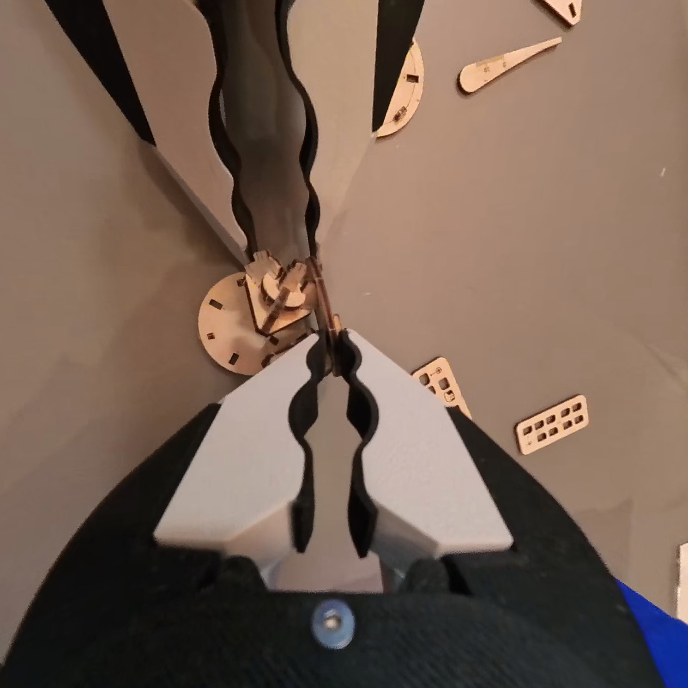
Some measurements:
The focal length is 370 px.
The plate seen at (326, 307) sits 141 millimeters from the camera.
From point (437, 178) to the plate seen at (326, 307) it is 114 millimeters.
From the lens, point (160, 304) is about 183 millimeters away.
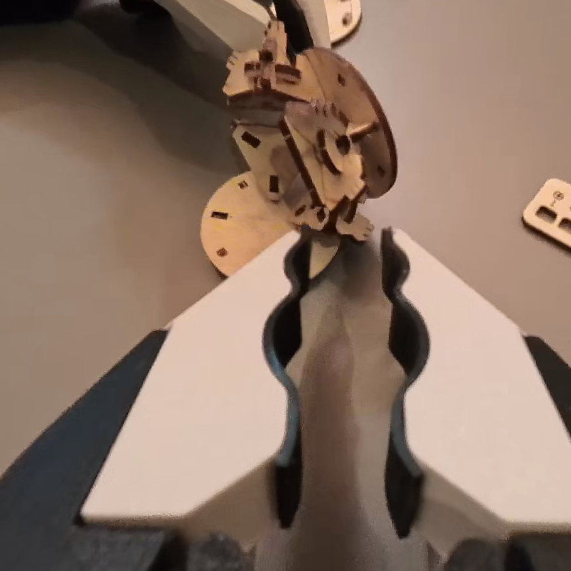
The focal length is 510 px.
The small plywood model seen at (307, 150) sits 140 millimeters from the camera.
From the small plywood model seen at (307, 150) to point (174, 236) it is 85 millimeters.
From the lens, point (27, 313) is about 204 millimeters away.
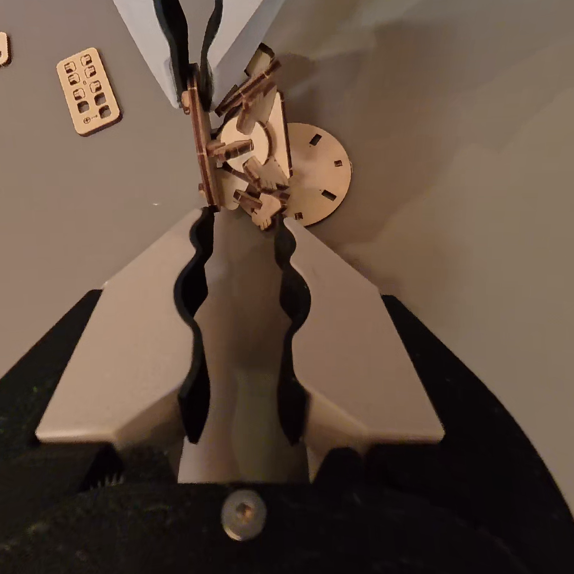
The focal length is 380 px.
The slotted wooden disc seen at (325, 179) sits 171 millimeters from the camera.
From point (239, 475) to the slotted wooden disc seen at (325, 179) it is 126 millimeters.
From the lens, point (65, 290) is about 164 millimeters away.
